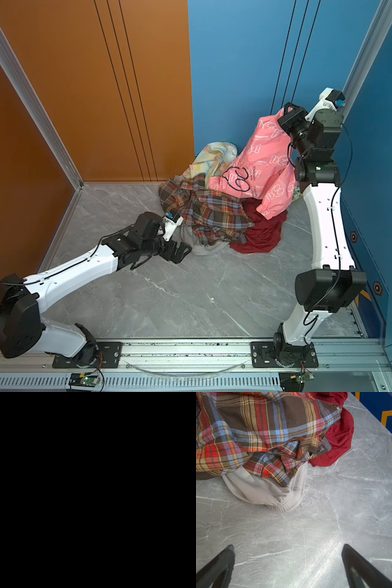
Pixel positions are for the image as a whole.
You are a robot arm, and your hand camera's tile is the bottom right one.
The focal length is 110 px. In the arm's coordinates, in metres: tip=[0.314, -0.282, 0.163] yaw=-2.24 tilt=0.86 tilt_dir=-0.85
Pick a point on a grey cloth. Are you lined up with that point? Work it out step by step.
Grey cloth: pixel (265, 492)
Spot straight below the gripper: (274, 541)
Gap right in the picture ≈ -0.025 m
Gap up in the picture ≈ 0.085 m
Picture right, in the arm's axes = (cos(yaw), sin(yaw)) = (cos(-2.24), sin(-2.24)) = (-0.620, -0.784)
Picture up, in the arm's axes = (-sin(yaw), cos(yaw)) = (0.784, -0.620)
Move = gap right × picture right + gap up × picture up = -0.025 × (-0.620, -0.784) + 0.085 × (0.784, -0.620) = (0.082, -0.033) m
New position = tip + move = (0.314, -0.282) + (0.082, -0.033) = (0.396, -0.315) m
Distance to move = √(0.082² + (-0.033)²) = 0.088 m
Lined up (within 0.02 m)? 0.088 ≥ 0.02, so no
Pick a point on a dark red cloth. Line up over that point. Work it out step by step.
Dark red cloth: pixel (339, 434)
Spot straight below the gripper: (274, 541)
Gap right in the picture ≈ 0.195 m
Gap up in the picture ≈ 0.292 m
Picture right, in the arm's axes = (cos(yaw), sin(yaw)) = (cos(-2.24), sin(-2.24)) = (-0.620, -0.784)
Picture up, in the arm's axes = (-sin(yaw), cos(yaw)) = (0.784, -0.620)
Move = gap right × picture right + gap up × picture up = 0.195 × (-0.620, -0.784) + 0.292 × (0.784, -0.620) = (0.108, -0.334) m
New position = tip + move = (0.314, -0.282) + (0.108, -0.334) = (0.422, -0.616) m
Distance to move = √(0.108² + (-0.334)²) = 0.351 m
Lined up before moving (within 0.02 m)? 0.351 ≥ 0.02, so no
